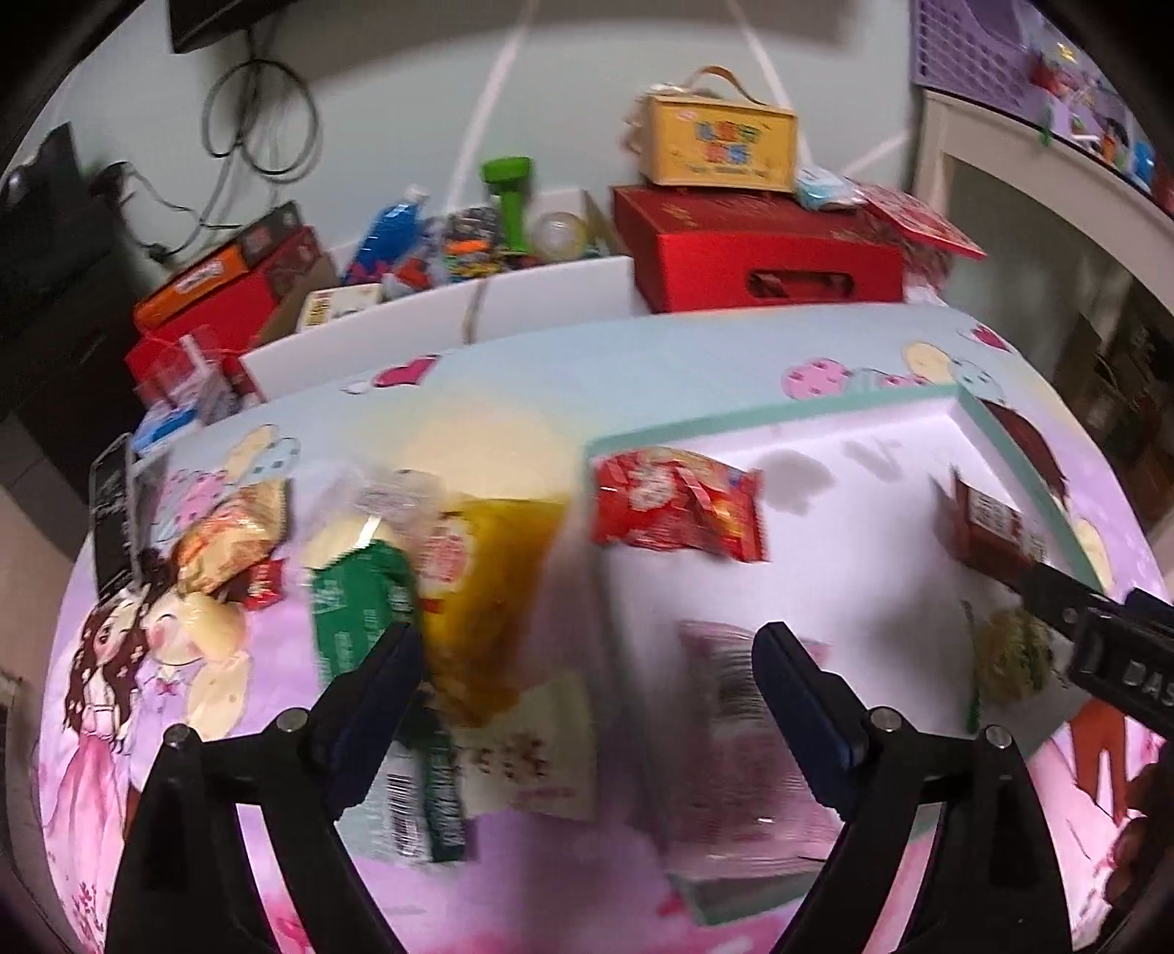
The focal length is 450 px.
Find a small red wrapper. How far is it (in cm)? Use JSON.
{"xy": [658, 498], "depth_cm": 18.9}
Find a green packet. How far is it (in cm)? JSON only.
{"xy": [409, 816], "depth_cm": 12.3}
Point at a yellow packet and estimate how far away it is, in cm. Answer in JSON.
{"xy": [486, 548], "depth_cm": 18.5}
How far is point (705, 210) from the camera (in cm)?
43.5
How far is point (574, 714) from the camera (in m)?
0.164
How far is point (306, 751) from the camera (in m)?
0.060
